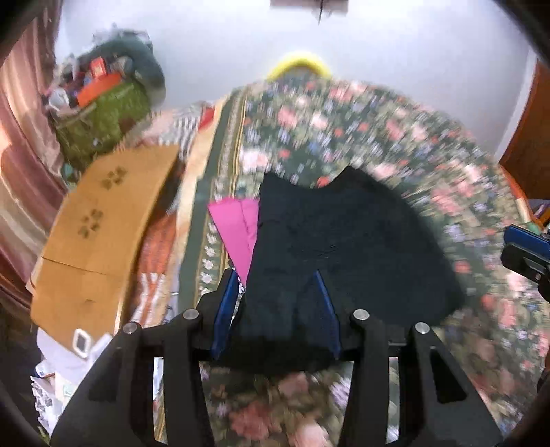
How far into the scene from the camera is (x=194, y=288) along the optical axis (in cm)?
22.8

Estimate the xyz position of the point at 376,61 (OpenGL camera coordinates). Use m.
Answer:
(0.601, 0.962, -0.886)

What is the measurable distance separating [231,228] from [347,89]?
45.7cm

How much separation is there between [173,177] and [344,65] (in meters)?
1.16

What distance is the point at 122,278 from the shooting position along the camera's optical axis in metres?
0.26

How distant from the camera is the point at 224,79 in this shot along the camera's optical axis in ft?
3.42

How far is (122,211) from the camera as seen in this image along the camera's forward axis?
338 mm

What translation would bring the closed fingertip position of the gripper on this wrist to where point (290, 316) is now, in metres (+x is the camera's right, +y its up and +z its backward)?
(0.013, -0.046, -0.037)

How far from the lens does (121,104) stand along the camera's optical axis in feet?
2.60

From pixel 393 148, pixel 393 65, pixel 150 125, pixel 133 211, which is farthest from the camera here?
pixel 393 65

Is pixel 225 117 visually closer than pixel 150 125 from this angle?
Yes

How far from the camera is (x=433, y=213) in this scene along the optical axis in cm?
22.4

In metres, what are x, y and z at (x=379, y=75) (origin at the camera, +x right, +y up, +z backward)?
(0.644, 0.911, -0.960)

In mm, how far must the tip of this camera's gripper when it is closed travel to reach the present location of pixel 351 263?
101

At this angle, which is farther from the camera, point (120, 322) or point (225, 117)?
point (225, 117)

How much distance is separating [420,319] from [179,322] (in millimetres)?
190

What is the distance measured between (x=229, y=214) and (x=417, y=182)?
0.30m

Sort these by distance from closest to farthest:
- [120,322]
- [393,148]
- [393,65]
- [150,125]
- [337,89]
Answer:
1. [120,322]
2. [393,148]
3. [337,89]
4. [150,125]
5. [393,65]

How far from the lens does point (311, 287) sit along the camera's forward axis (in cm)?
18.5

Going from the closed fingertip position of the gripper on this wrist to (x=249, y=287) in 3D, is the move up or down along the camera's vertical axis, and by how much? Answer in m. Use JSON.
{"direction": "down", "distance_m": 0.026}

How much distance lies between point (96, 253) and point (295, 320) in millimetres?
366

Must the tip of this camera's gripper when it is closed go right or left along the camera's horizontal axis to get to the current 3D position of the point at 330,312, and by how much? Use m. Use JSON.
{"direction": "right", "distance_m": 0.024}

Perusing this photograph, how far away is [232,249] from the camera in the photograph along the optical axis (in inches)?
10.07

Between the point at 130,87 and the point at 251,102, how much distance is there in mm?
1025

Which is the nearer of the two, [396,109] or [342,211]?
[342,211]

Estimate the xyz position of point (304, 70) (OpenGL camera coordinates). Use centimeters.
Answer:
(16.2, 87.3, -98.7)

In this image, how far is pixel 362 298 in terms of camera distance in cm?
17.2
